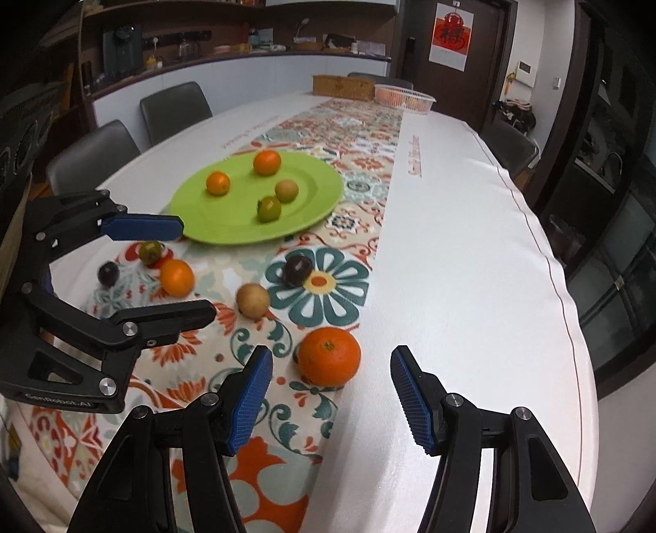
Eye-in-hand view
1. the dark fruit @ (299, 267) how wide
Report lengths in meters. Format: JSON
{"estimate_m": 0.022}
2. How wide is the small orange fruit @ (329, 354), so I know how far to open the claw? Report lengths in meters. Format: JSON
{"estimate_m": 0.040}
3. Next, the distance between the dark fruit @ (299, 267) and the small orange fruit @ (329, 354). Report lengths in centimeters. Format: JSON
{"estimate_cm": 8.4}
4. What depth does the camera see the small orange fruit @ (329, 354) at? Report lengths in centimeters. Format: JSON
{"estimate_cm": 14.9}
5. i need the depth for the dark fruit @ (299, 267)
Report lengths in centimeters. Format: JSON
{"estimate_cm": 20.7}
